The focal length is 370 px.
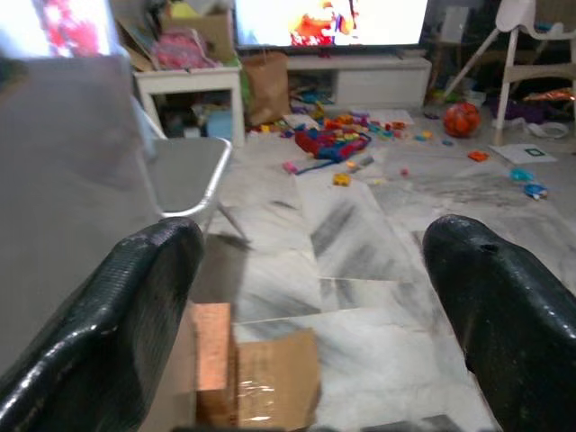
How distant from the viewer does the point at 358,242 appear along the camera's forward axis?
1.25 m

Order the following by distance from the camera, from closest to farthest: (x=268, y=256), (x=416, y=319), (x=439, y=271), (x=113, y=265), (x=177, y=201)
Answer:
1. (x=113, y=265)
2. (x=439, y=271)
3. (x=177, y=201)
4. (x=416, y=319)
5. (x=268, y=256)

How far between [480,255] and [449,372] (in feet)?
3.10

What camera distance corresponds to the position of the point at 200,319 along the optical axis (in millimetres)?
789

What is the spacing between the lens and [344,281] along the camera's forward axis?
111.1 cm

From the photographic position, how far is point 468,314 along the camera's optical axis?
8.2 centimetres

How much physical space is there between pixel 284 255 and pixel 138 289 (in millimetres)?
1145

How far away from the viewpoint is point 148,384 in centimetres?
7.1

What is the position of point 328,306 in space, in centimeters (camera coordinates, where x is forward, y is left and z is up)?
(103.5, -10.3, -25.1)

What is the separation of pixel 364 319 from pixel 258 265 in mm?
368

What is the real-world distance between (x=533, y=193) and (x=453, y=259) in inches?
66.35

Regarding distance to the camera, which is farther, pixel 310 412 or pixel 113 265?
pixel 310 412

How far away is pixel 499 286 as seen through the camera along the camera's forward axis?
0.07 meters

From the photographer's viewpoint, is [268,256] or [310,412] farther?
[268,256]

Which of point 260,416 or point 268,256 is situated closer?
point 260,416

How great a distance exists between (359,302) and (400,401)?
0.930 feet

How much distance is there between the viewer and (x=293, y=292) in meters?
1.08

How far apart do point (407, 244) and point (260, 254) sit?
49.8 centimetres

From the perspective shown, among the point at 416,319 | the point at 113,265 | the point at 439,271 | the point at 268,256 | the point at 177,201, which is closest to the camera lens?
the point at 113,265

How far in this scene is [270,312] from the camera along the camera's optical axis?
3.351 ft

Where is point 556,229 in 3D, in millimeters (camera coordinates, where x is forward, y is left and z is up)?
(1319, -958, -45)

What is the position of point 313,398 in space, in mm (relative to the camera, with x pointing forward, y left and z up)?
(821, -49, -405)

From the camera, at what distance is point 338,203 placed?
143.4 cm
